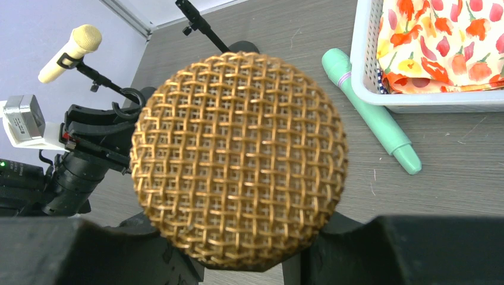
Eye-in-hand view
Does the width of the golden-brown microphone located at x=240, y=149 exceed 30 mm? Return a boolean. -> true
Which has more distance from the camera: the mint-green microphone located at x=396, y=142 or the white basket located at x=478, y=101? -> the mint-green microphone
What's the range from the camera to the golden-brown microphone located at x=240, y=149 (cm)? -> 6.1 cm
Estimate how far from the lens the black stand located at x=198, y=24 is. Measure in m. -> 0.475 m
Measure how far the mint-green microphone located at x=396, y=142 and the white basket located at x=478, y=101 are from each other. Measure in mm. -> 104 mm
